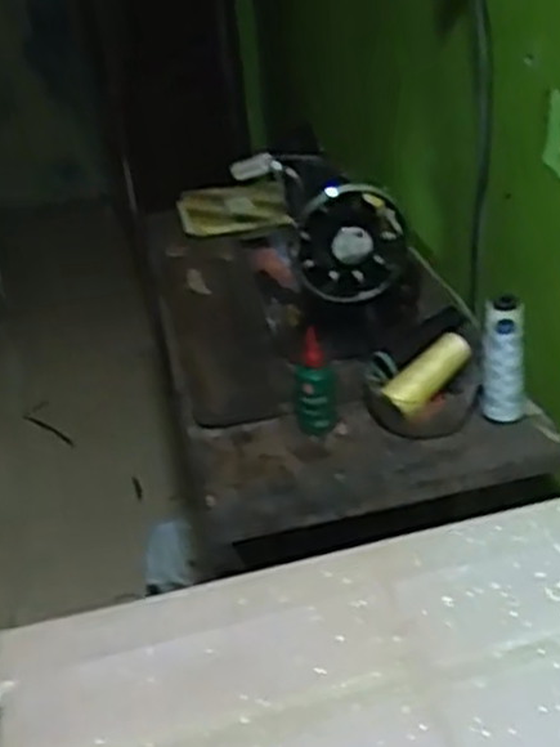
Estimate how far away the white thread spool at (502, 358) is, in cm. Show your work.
Endpoints: (503, 294), (502, 423)
Actual size ≈ 14.1 cm
Apparent size = √((503 − 502)² + (423 − 294)²) = 129 px
Focal length ≈ 940 px
Distance = focal length × actual size / apparent size = 940 × 14.1 / 129 = 102.7 cm
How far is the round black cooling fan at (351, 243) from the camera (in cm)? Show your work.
Endpoints: (350, 183), (350, 304)
Actual size ≈ 13.7 cm
Apparent size = 304 − 183 = 121 px
Distance = focal length × actual size / apparent size = 940 × 13.7 / 121 = 106.4 cm
